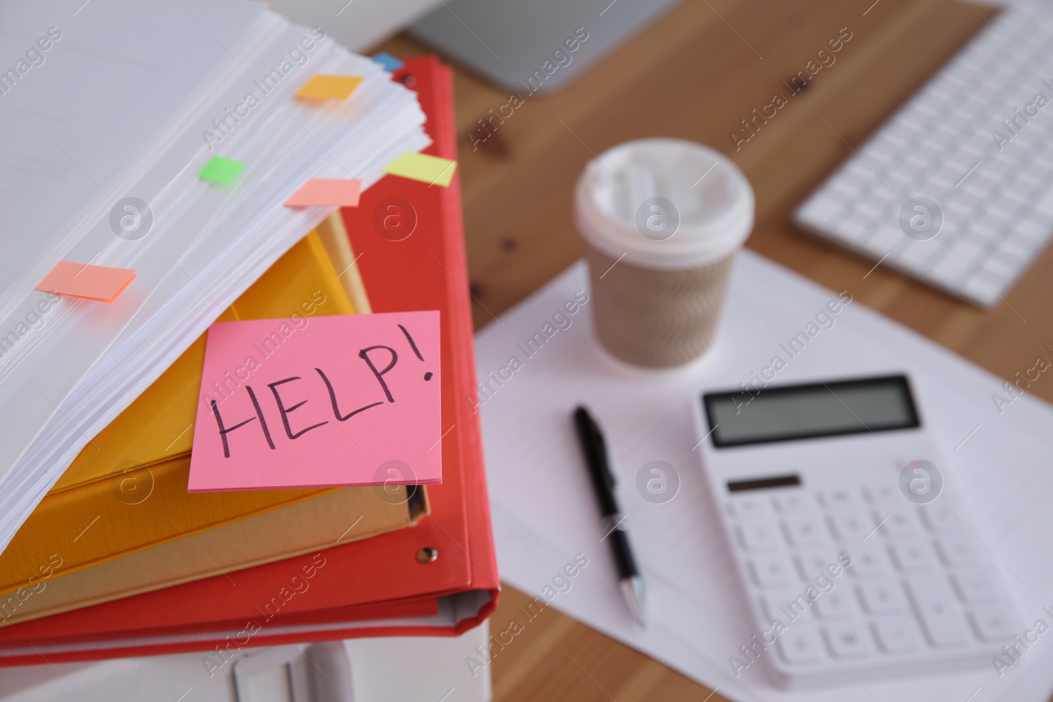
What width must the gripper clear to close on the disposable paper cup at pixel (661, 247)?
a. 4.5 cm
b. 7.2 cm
b.
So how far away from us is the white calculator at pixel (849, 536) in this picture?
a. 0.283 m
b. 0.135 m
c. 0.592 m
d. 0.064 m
c.
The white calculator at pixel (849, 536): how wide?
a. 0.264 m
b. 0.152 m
b.
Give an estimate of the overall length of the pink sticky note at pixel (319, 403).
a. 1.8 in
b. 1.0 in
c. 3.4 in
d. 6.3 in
c.
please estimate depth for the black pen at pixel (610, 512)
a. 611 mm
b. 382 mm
a.
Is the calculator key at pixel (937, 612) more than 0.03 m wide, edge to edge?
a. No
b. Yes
a.
